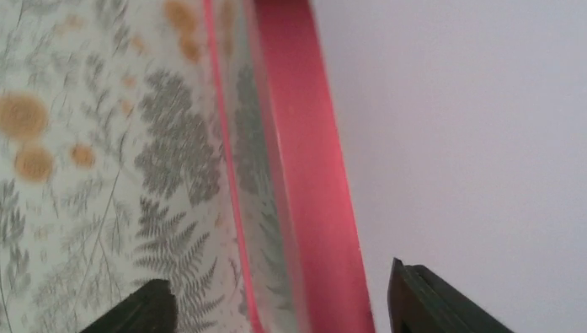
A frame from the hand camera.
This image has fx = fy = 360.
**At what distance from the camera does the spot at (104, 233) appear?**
around 31.2 cm

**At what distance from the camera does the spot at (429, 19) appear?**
around 50.4 cm

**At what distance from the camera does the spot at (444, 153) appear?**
around 50.2 cm

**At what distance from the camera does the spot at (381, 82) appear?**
around 55.4 cm

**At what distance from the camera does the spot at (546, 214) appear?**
around 43.3 cm

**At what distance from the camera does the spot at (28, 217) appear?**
around 26.9 cm

